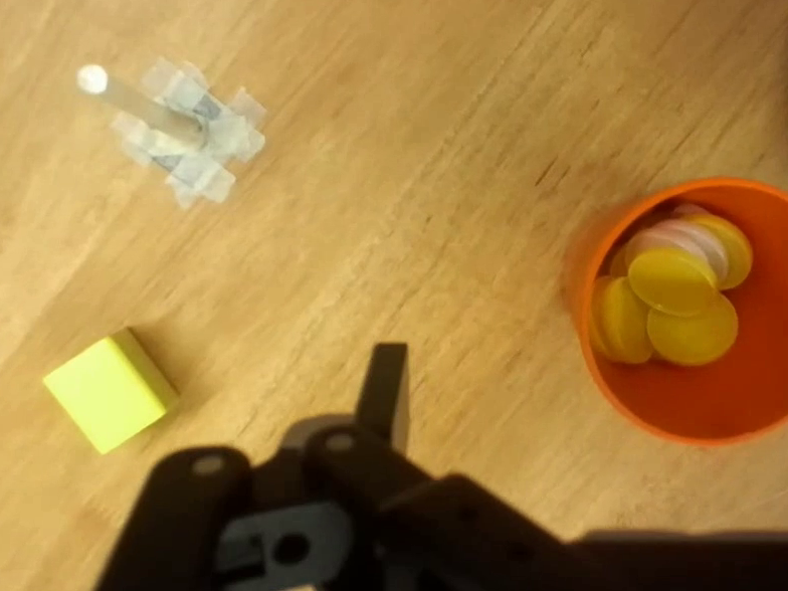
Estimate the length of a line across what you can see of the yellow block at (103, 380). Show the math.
Physical span: about 3.5 cm
Endpoints: (82, 351), (142, 432)
Span in the image = sqrt((142 - 82)^2 + (432 - 351)^2) = 101 px
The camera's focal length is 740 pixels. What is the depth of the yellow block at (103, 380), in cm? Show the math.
Depth = focal length * physical span / span in the image = 740 * 3.5 / 101 = 25.6 cm
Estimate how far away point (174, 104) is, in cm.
26.9
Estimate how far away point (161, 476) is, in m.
0.105
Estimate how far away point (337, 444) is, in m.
0.114
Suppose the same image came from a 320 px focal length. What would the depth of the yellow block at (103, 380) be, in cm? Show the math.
Depth = focal length * physical span / span in the image = 320 * 3.5 / 101 = 11.1 cm
